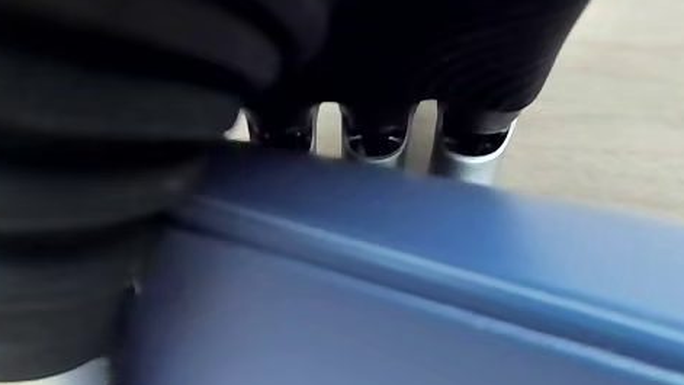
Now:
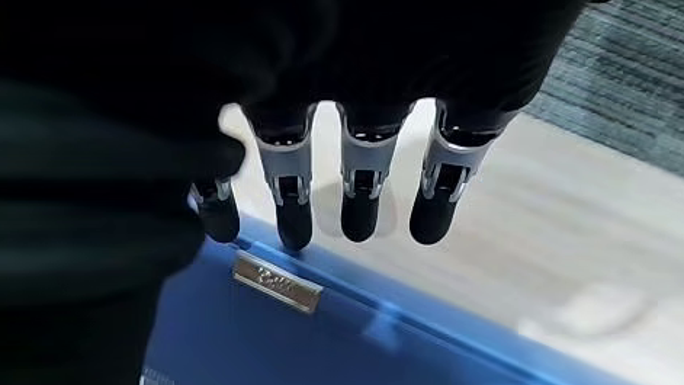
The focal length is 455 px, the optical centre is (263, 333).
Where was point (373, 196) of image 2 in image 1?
moved
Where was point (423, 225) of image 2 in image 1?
moved
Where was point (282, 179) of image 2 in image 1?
moved
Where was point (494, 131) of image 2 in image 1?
on the gripper
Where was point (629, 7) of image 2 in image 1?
out of view
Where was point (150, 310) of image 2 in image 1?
on the gripper
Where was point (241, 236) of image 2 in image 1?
moved
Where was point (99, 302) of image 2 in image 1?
on the gripper
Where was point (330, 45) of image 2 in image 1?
on the gripper
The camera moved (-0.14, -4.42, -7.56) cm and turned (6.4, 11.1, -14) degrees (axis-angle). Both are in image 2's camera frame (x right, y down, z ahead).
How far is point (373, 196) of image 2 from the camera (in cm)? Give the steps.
Match in image 1: it moved, so can't triangulate
Depth ≈ 15.3 cm
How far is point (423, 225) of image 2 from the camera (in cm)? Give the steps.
Match in image 1: it moved, so can't triangulate
Depth ≈ 14.7 cm
